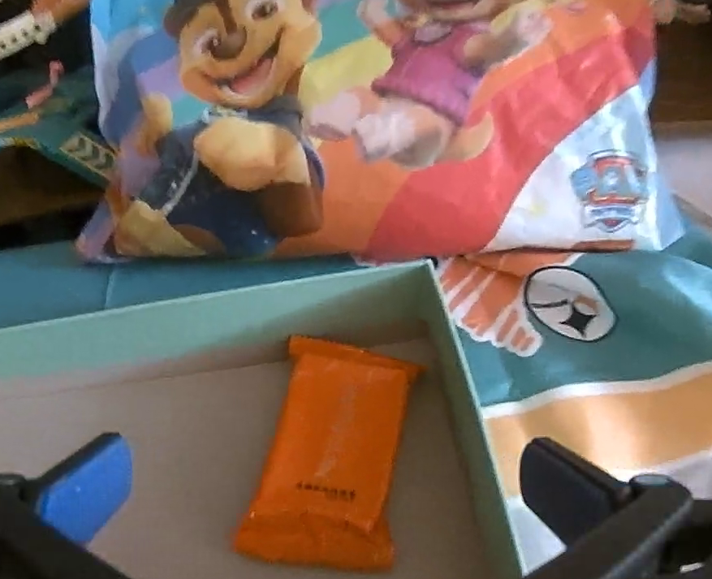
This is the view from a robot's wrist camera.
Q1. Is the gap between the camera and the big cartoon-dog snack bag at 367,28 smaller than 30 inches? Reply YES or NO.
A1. YES

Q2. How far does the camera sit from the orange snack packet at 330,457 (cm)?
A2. 26.5 centimeters

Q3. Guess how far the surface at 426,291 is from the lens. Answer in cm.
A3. 29.6 centimeters

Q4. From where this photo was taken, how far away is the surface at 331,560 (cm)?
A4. 24.0 centimeters

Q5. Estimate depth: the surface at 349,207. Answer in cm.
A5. 33.1 centimeters

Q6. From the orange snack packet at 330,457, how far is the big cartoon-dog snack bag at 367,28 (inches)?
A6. 9.6 inches

